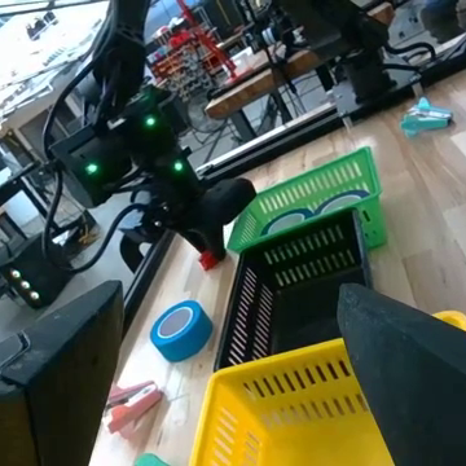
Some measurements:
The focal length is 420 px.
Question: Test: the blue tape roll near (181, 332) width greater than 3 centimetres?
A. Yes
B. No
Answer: A

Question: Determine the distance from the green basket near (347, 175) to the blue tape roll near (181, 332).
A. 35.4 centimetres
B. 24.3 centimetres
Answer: B

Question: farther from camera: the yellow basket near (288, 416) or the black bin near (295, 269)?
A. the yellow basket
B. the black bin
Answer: B

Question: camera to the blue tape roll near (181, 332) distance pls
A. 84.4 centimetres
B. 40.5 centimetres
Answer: B

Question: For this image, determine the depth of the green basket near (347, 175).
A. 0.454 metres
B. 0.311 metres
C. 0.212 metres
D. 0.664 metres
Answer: A

